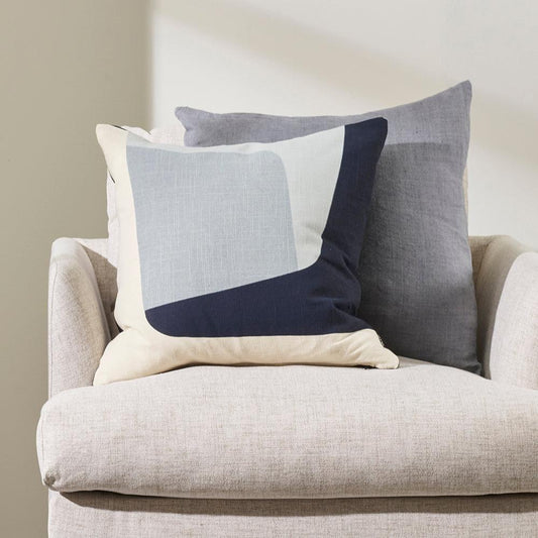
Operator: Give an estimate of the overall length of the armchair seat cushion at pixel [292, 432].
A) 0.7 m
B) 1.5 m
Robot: A
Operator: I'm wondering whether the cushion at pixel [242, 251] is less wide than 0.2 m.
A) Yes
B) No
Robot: B
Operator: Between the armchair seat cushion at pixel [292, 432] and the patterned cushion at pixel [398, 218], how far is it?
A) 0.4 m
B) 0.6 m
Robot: B
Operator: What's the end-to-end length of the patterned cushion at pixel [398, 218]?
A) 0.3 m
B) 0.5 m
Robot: B
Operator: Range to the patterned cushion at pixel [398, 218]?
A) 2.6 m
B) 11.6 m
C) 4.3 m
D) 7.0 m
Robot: A
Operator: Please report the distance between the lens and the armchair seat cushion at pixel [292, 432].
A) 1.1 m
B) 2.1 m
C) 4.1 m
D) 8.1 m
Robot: B
